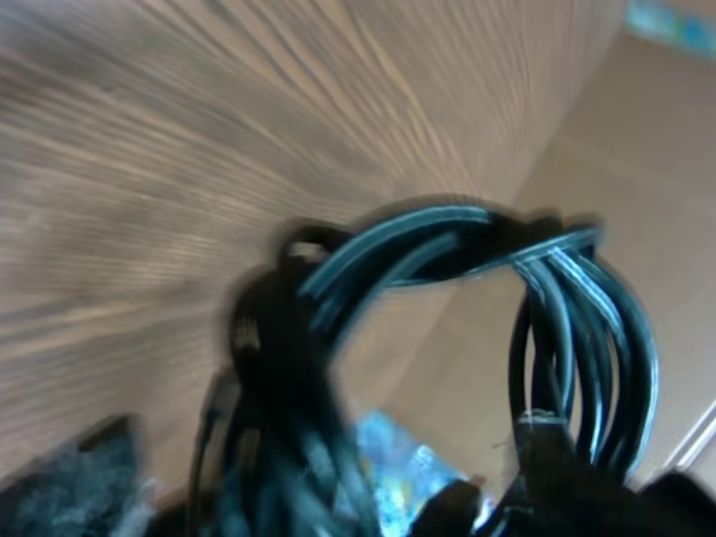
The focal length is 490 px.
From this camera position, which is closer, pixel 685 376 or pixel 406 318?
pixel 406 318

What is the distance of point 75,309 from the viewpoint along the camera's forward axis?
0.192m

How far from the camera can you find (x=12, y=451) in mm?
205

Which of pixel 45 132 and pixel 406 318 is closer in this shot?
pixel 45 132

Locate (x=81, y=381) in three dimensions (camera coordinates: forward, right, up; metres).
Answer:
(0.217, -0.128, -0.052)

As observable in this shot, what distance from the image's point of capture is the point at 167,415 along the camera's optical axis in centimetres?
29.7

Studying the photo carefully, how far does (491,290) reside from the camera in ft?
2.981

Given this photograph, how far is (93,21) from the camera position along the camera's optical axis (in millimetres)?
139

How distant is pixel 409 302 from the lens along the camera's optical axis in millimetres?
667

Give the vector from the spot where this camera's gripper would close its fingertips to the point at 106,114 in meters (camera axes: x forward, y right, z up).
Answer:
(0.063, -0.079, 0.086)

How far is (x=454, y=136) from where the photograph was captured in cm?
44.6

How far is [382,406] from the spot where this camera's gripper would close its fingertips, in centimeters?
89.3

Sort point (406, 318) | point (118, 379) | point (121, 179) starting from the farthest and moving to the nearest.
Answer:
point (406, 318), point (118, 379), point (121, 179)

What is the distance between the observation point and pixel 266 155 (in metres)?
0.239

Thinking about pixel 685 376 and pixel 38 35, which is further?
pixel 685 376

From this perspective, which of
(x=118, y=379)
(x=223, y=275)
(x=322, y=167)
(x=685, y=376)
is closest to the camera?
(x=118, y=379)

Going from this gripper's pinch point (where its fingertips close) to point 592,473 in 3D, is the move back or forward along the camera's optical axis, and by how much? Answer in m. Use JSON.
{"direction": "back", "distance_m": 0.022}

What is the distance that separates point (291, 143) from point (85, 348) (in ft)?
0.456

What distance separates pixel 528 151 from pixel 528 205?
16.0 centimetres

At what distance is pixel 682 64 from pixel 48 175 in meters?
0.958

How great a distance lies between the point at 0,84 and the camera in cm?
12.8

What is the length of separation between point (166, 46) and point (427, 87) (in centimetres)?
22.1

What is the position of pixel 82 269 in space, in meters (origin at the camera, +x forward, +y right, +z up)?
(0.184, -0.108, 0.000)

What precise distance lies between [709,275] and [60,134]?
3.001 feet

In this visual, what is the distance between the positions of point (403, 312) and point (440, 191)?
21.6 centimetres

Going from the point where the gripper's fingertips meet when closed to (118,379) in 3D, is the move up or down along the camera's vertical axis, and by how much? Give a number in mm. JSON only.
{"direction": "down", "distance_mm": 22}

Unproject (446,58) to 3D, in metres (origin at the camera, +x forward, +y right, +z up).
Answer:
(0.346, 0.062, 0.148)
